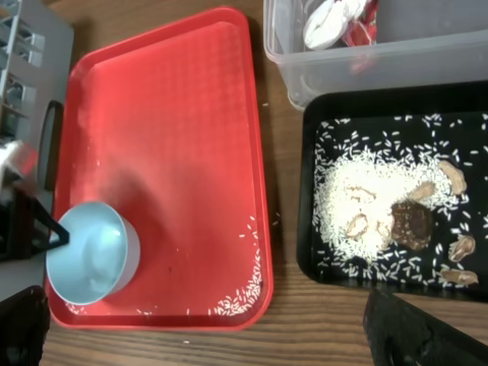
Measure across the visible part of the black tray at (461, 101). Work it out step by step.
Physical size ~ 18.7 cm
Edge pixels: (415, 87), (415, 293)
Size in the image = 293 - 87 = 206 px
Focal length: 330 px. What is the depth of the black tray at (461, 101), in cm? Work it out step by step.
Depth = focal length * physical size / size in the image = 330 * 18.7 / 206 = 30.0 cm
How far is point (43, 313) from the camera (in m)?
0.092
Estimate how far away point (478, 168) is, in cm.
29.8
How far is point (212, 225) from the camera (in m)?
0.380
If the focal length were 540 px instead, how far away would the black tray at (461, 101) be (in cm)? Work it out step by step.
Depth = focal length * physical size / size in the image = 540 * 18.7 / 206 = 49.0 cm
